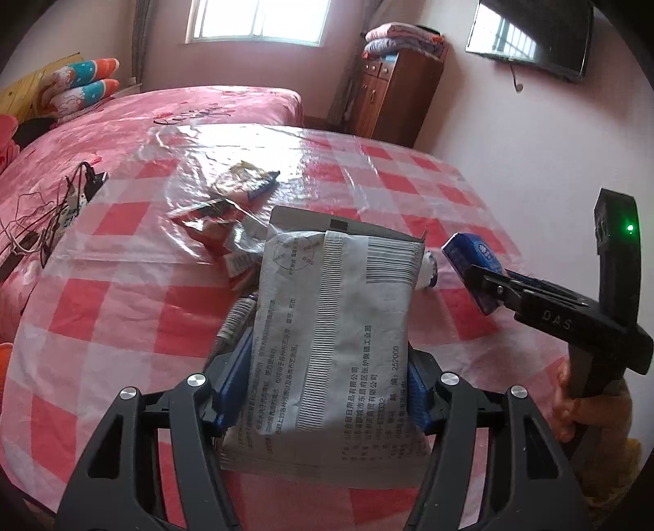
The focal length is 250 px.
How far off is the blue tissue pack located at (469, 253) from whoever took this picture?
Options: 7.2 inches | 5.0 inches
7.2 inches
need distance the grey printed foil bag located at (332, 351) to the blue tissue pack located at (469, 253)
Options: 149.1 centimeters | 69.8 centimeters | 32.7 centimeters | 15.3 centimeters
15.3 centimeters
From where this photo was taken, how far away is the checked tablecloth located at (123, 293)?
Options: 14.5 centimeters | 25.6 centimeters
14.5 centimeters
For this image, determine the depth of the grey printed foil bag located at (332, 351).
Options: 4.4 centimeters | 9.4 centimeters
9.4 centimeters
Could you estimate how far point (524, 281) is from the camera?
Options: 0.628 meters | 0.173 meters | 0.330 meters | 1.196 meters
0.173 meters
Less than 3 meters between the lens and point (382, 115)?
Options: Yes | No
Yes
